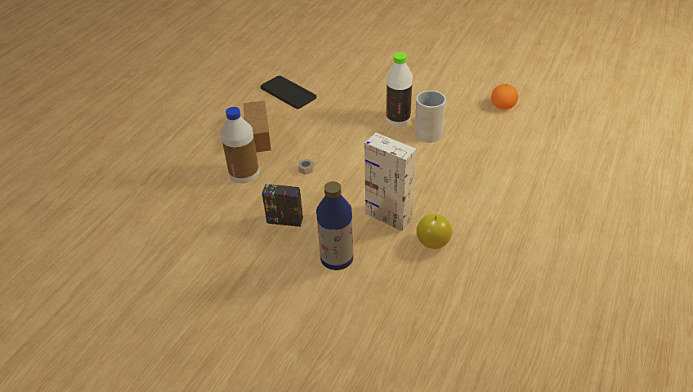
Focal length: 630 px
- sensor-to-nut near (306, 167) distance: 1.42 m
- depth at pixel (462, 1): 2.02 m
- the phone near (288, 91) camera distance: 1.66 m
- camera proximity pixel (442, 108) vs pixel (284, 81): pixel (442, 108)
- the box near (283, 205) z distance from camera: 1.27 m
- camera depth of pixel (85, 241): 1.30 m
